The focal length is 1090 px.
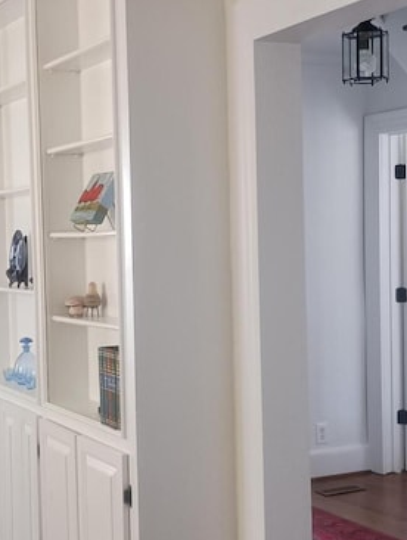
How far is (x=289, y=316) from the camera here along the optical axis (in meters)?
3.20

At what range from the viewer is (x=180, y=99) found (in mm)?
3227

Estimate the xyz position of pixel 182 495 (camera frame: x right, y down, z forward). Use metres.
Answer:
(-0.06, 0.67, 3.24)

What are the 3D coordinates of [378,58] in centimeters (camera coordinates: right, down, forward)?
(90, -110, 573)

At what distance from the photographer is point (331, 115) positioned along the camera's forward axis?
6.52 meters

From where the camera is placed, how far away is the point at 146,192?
3180 millimetres

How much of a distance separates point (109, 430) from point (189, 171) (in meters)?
0.83

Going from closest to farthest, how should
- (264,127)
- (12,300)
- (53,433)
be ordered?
(264,127) < (53,433) < (12,300)

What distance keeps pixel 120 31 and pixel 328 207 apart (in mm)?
3491

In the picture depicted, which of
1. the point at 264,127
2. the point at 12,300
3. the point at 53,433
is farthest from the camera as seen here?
the point at 12,300

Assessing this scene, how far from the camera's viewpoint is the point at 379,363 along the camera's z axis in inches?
258

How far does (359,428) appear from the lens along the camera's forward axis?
21.8 ft

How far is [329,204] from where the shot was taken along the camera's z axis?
21.4ft

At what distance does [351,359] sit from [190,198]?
3.57 meters

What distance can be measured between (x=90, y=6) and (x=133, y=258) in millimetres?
1202

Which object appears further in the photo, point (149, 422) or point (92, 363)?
point (92, 363)

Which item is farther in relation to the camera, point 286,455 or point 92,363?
point 92,363

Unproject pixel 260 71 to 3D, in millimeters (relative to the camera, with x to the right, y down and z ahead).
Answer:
(162, -572, 3167)

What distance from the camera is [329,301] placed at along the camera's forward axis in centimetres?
653

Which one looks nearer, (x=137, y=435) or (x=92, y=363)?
(x=137, y=435)

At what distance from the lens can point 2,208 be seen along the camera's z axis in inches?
188

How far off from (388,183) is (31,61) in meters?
3.29

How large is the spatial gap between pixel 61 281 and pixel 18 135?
1010 mm
